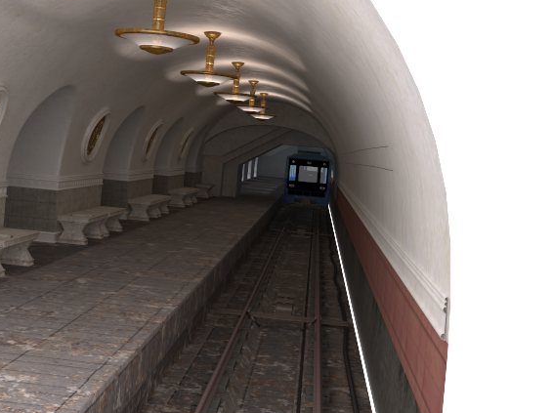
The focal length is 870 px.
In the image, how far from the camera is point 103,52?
14.0 m

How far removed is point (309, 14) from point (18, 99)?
223 inches

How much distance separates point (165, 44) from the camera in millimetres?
9891

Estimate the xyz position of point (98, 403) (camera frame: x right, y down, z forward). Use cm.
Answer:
(-143, 159, 702)

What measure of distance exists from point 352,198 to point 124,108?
5389mm

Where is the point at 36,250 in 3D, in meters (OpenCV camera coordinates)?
(-4.09, 0.75, 14.67)

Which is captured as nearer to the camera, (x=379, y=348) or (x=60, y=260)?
(x=379, y=348)

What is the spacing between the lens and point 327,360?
1290cm

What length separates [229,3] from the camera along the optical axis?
449 inches

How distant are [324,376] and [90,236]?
705 cm

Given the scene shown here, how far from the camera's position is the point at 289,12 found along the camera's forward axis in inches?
376

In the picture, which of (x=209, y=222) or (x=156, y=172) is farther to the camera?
(x=156, y=172)

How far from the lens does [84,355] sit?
798 centimetres

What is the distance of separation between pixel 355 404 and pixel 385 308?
5.84 ft

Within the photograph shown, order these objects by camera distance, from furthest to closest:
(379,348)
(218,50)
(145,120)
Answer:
(145,120) > (218,50) > (379,348)

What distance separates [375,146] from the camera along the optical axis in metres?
10.5

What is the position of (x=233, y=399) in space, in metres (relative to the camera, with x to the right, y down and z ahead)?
(-0.54, 2.40, 10.94)

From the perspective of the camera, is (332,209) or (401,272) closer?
(401,272)

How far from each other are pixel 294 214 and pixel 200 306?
1179 inches

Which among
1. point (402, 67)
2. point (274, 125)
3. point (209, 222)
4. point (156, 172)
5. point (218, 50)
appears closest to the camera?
point (402, 67)

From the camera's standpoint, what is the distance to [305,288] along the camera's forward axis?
20804 millimetres

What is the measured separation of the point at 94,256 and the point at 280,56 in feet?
16.1

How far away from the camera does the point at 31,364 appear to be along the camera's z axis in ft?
24.6
